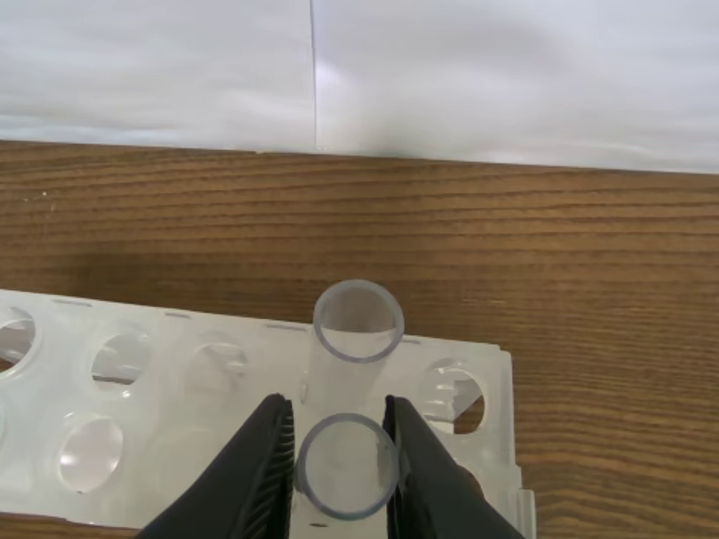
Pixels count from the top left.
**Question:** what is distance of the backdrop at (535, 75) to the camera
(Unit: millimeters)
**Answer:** Maybe 238 mm.

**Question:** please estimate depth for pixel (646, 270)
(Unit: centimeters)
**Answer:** It's about 25.7 cm away.

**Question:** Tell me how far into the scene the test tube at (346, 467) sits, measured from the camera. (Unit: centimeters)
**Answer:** Around 8.0 cm.

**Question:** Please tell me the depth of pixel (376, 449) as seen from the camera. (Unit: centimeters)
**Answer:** About 8.1 cm.

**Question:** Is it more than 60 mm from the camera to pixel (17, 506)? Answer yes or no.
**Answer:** yes

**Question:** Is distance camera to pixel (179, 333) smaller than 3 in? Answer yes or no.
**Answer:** no

